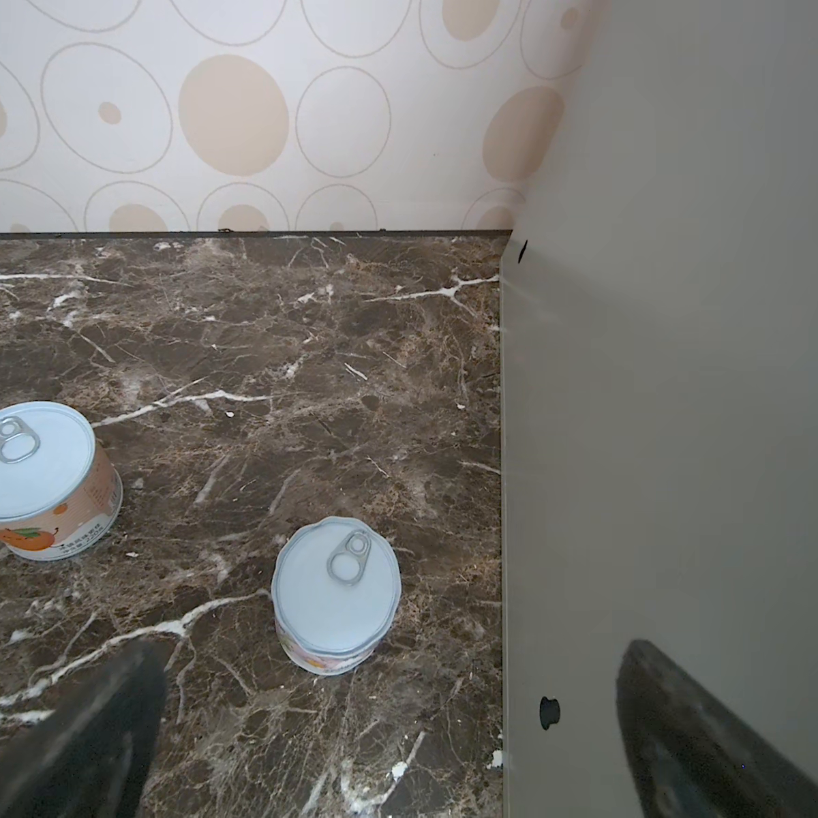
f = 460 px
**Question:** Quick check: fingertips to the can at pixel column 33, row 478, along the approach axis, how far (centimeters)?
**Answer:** 16.2 centimeters

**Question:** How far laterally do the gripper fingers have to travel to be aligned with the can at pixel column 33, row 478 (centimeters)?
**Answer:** 20.3 centimeters to the left

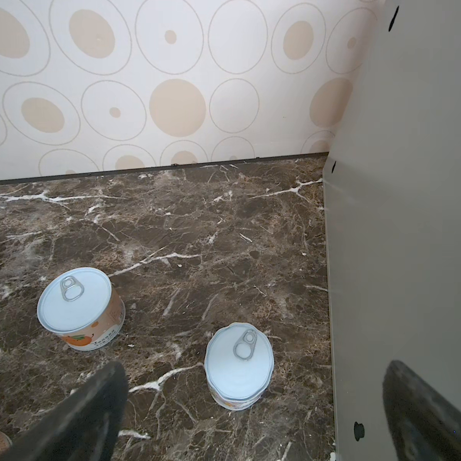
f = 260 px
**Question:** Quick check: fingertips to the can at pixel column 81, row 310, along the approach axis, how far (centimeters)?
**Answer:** 16.3 centimeters

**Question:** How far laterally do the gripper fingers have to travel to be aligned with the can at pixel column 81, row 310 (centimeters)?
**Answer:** 19.1 centimeters to the left

